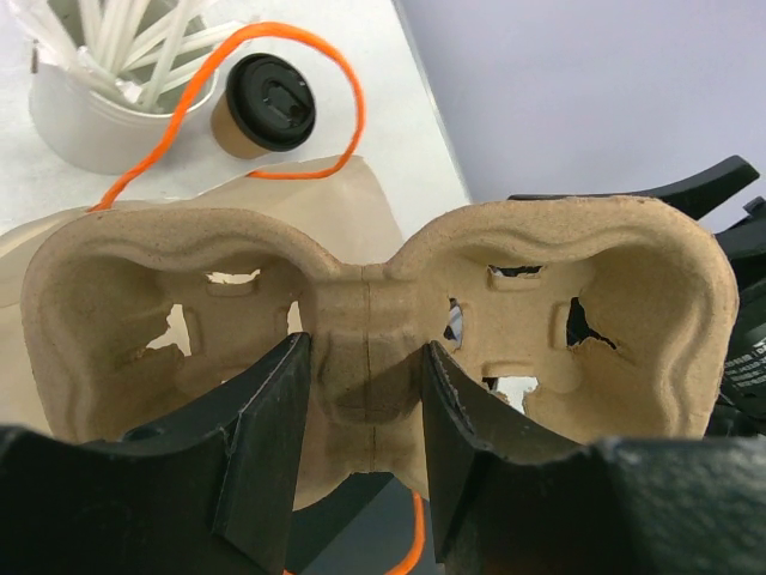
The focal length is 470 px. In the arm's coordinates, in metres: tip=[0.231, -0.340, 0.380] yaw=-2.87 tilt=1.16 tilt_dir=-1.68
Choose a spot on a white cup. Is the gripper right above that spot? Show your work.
White cup: at (97, 134)
Where the gripper would land: (364, 347)
Gap right in the picture ~ -0.046 m
Gap up in the picture ~ 0.155 m
Picture right, in the arm's axes = (cos(yaw), sin(yaw)) = (cos(-2.87), sin(-2.87)) = (-0.963, -0.268)
Picture up, in the arm's axes = (-sin(yaw), cos(yaw)) = (0.268, -0.963)
Move = gap right * picture right + gap up * picture up = -0.046 * (-0.963, -0.268) + 0.155 * (0.268, -0.963) = (0.086, -0.137) m
Goal = tip + move = (0.231, -0.340) + (0.086, -0.137) = (0.317, -0.477) m
Length of the move = sqrt(0.086**2 + (-0.137)**2) = 0.162 m
Lined up (within 0.02 m)? 0.162 >= 0.02, so no
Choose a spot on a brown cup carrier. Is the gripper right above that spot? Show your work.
Brown cup carrier: at (650, 278)
Where the gripper would land: (364, 347)
Gap right in the picture ~ 0.061 m
Gap up in the picture ~ 0.021 m
Picture right, in the arm's axes = (cos(yaw), sin(yaw)) = (cos(-2.87), sin(-2.87)) = (-0.963, -0.268)
Picture up, in the arm's axes = (-sin(yaw), cos(yaw)) = (0.268, -0.963)
Move = gap right * picture right + gap up * picture up = 0.061 * (-0.963, -0.268) + 0.021 * (0.268, -0.963) = (-0.053, -0.037) m
Goal = tip + move = (0.231, -0.340) + (-0.053, -0.037) = (0.178, -0.377) m
Length of the move = sqrt((-0.053)**2 + (-0.037)**2) = 0.065 m
Lined up (within 0.02 m)? 0.065 >= 0.02, so no
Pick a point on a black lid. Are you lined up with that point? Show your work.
Black lid: at (269, 98)
Where the gripper would land: (364, 347)
Gap right in the picture ~ 0.082 m (measured parallel to the ground, though from here the point appears left of the landing spot)
Gap up in the picture ~ 0.224 m
Picture right, in the arm's axes = (cos(yaw), sin(yaw)) = (cos(-2.87), sin(-2.87)) = (-0.963, -0.268)
Picture up, in the arm's axes = (-sin(yaw), cos(yaw)) = (0.268, -0.963)
Move = gap right * picture right + gap up * picture up = 0.082 * (-0.963, -0.268) + 0.224 * (0.268, -0.963) = (-0.019, -0.238) m
Goal = tip + move = (0.231, -0.340) + (-0.019, -0.238) = (0.212, -0.578) m
Length of the move = sqrt((-0.019)**2 + (-0.238)**2) = 0.239 m
Lined up (within 0.02 m)? 0.239 >= 0.02, so no
